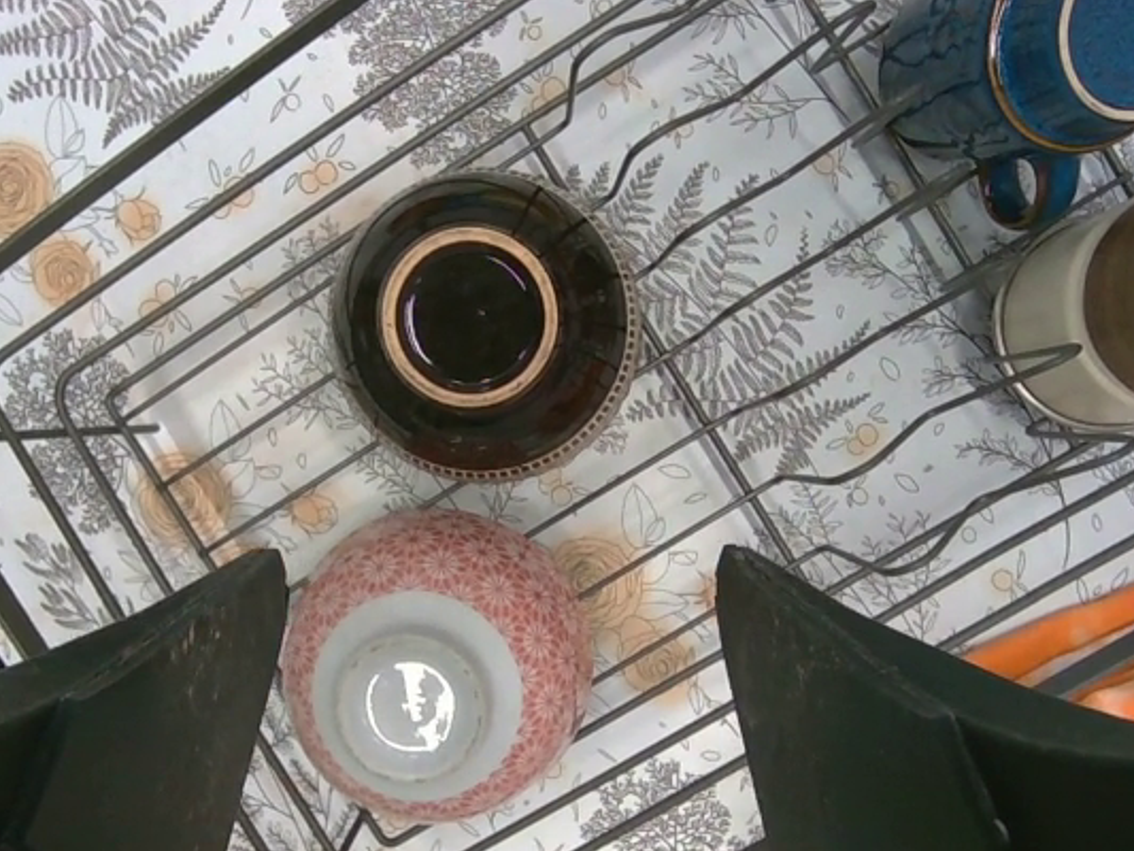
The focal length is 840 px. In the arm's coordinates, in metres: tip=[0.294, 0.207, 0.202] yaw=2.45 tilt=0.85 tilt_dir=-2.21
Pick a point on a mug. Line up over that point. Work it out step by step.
Mug: at (1039, 37)
Where the gripper would land: (535, 496)
Gap right in the image ≈ 0.138 m
Gap up in the image ≈ 0.130 m
Image right, in the arm's axes = (cos(yaw), sin(yaw)) = (cos(2.45), sin(2.45)) = (-0.770, 0.638)
Image up, in the arm's axes = (-sin(yaw), cos(yaw)) = (-0.638, -0.770)
Move = gap right · image right + gap up · image up = 0.138 · (-0.770, 0.638) + 0.130 · (-0.638, -0.770) = (-0.189, -0.012) m
Goal = tip + move = (0.294, 0.207) + (-0.189, -0.012) = (0.105, 0.195) m
Distance to move = √((-0.189)² + (-0.012)²) = 0.189 m
Lined up before moving (within 0.02 m)? 0.189 ≥ 0.02, so no
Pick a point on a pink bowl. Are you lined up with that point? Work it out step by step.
Pink bowl: at (439, 666)
Where the gripper would land: (535, 496)
Gap right in the image ≈ -0.027 m
Gap up in the image ≈ -0.048 m
Image right, in the arm's axes = (cos(yaw), sin(yaw)) = (cos(2.45), sin(2.45)) = (-0.770, 0.638)
Image up, in the arm's axes = (-sin(yaw), cos(yaw)) = (-0.638, -0.770)
Move = gap right · image right + gap up · image up = -0.027 · (-0.770, 0.638) + (-0.048) · (-0.638, -0.770) = (0.051, 0.020) m
Goal = tip + move = (0.294, 0.207) + (0.051, 0.020) = (0.345, 0.227) m
Distance to move = √(0.051² + 0.020²) = 0.055 m
Lined up (within 0.02 m)? 0.055 ≥ 0.02, so no
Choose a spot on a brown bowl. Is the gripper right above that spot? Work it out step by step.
Brown bowl: at (488, 324)
Where the gripper would land: (535, 496)
Gap right in the image ≈ -0.011 m
Gap up in the image ≈ 0.057 m
Image right, in the arm's axes = (cos(yaw), sin(yaw)) = (cos(2.45), sin(2.45)) = (-0.770, 0.638)
Image up, in the arm's axes = (-sin(yaw), cos(yaw)) = (-0.638, -0.770)
Move = gap right · image right + gap up · image up = -0.011 · (-0.770, 0.638) + 0.057 · (-0.638, -0.770) = (-0.028, -0.051) m
Goal = tip + move = (0.294, 0.207) + (-0.028, -0.051) = (0.266, 0.156) m
Distance to move = √((-0.028)² + (-0.051)²) = 0.058 m
Lined up (within 0.02 m)? 0.058 ≥ 0.02, so no
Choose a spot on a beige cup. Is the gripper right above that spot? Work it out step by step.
Beige cup: at (1103, 313)
Where the gripper would land: (535, 496)
Gap right in the image ≈ 0.169 m
Gap up in the image ≈ 0.059 m
Image right, in the arm's axes = (cos(yaw), sin(yaw)) = (cos(2.45), sin(2.45)) = (-0.770, 0.638)
Image up, in the arm's axes = (-sin(yaw), cos(yaw)) = (-0.638, -0.770)
Move = gap right · image right + gap up · image up = 0.169 · (-0.770, 0.638) + 0.059 · (-0.638, -0.770) = (-0.168, 0.062) m
Goal = tip + move = (0.294, 0.207) + (-0.168, 0.062) = (0.126, 0.269) m
Distance to move = √((-0.168)² + 0.062²) = 0.179 m
Lined up (within 0.02 m)? 0.179 ≥ 0.02, so no
